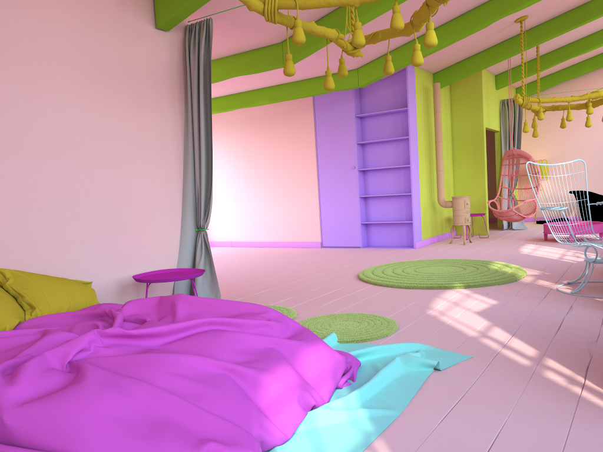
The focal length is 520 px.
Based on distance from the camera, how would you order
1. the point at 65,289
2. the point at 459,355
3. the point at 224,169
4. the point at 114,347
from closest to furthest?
the point at 114,347, the point at 459,355, the point at 65,289, the point at 224,169

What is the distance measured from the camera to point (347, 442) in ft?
7.22

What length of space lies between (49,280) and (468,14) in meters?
6.34

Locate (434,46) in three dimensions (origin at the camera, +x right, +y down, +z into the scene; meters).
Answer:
(0.94, -1.32, 3.70)

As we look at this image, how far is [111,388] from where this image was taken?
1.95 meters

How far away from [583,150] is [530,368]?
10798 millimetres

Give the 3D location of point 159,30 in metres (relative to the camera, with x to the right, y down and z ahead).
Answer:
(-1.33, -1.89, 4.89)

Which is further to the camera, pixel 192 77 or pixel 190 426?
pixel 192 77

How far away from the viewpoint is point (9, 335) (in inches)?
110

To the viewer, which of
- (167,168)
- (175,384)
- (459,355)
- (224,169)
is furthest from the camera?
(224,169)

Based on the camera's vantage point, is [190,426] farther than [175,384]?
No

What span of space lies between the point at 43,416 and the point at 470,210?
9635 mm

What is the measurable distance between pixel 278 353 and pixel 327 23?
4666 millimetres

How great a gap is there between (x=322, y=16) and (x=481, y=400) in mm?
4925

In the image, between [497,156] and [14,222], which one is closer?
[14,222]

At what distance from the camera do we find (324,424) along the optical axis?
2374 millimetres

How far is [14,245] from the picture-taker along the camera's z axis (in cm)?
375

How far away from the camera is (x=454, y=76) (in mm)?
9342

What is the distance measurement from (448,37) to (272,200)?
4493mm

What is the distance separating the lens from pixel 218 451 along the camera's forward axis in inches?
71.4

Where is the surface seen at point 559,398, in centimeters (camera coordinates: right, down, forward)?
(124, 81, 252)

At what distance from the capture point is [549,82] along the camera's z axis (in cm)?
1212

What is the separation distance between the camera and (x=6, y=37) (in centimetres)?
372
